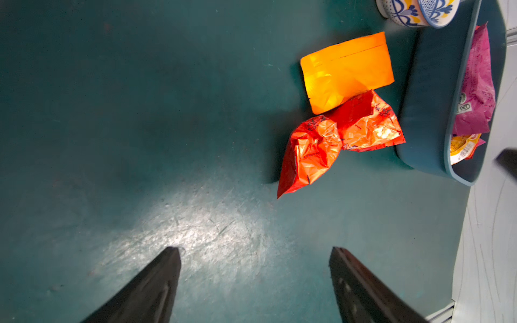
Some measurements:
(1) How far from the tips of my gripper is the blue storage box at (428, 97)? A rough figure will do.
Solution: ~30cm
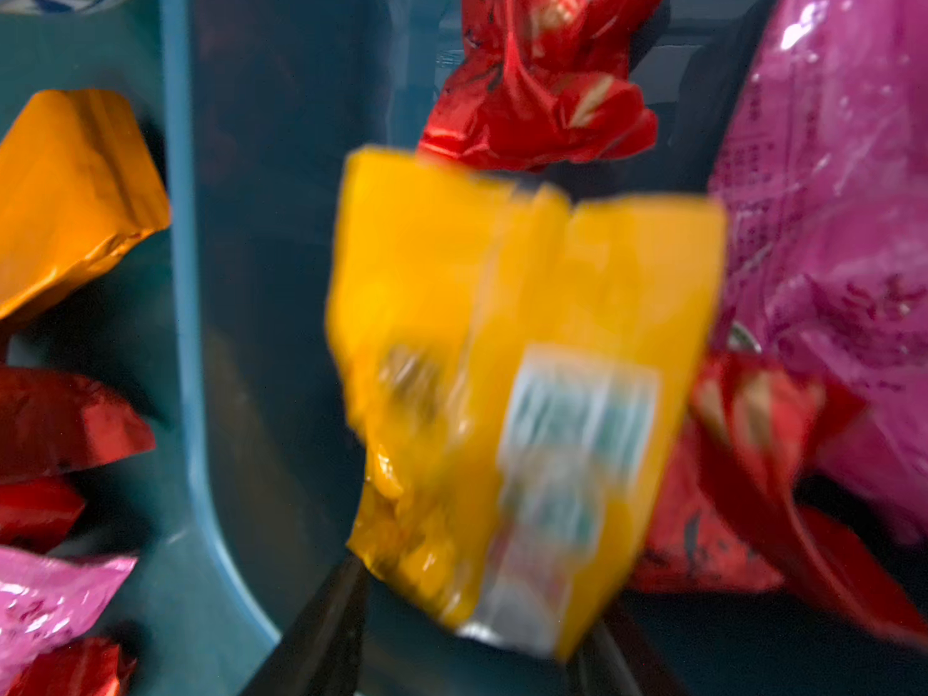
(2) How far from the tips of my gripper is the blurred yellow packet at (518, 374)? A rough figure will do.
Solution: ~6cm
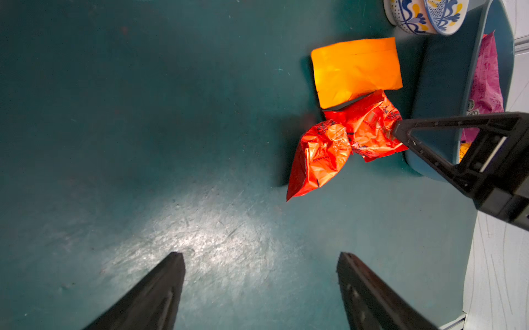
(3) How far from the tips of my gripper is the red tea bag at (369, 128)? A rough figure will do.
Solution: ~16cm
